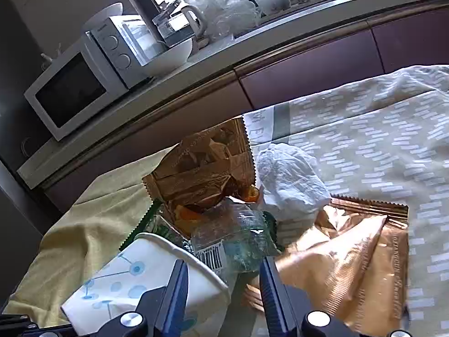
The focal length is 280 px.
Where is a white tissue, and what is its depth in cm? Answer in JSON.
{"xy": [293, 192], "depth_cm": 18.9}
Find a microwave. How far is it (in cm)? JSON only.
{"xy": [80, 83], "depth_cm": 78.2}
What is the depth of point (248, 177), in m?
0.221
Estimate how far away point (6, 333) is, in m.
0.147
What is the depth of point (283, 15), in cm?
83.7
